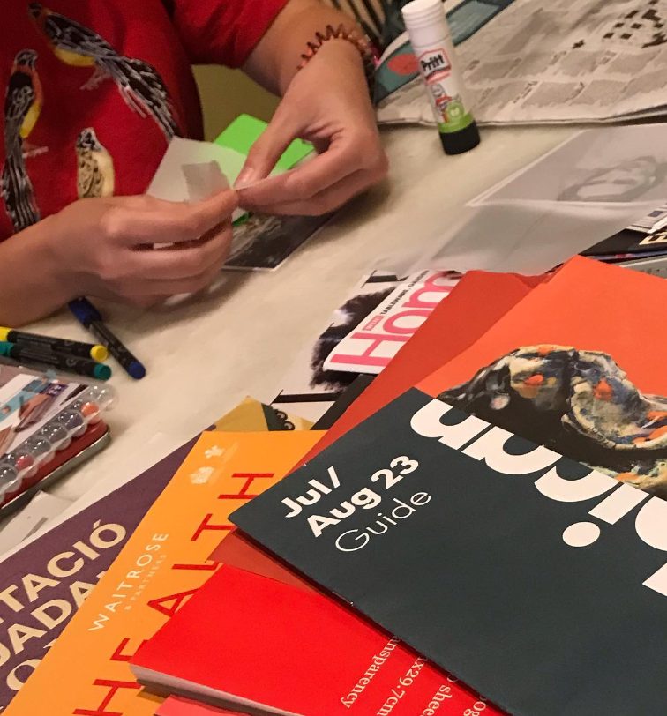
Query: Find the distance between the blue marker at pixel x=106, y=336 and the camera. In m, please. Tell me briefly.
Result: From the viewpoint of this photo, the blue marker at pixel x=106, y=336 is 1.11 meters away.
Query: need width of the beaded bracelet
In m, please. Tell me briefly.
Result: A grasp on the beaded bracelet requires a jaw opening of about 0.06 meters.
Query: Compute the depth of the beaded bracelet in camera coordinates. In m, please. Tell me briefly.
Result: In camera coordinates, the beaded bracelet has a depth of 1.30 meters.
